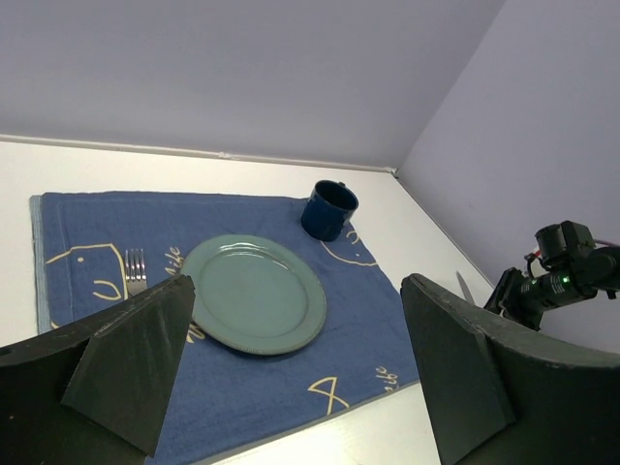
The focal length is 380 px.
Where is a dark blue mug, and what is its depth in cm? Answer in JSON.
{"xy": [332, 203], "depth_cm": 73.8}
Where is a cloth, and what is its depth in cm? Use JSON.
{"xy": [235, 399], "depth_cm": 43.5}
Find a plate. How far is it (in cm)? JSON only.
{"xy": [262, 304], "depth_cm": 54.7}
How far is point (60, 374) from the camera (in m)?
0.073
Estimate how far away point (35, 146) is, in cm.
60.8
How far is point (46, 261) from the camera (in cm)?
46.6
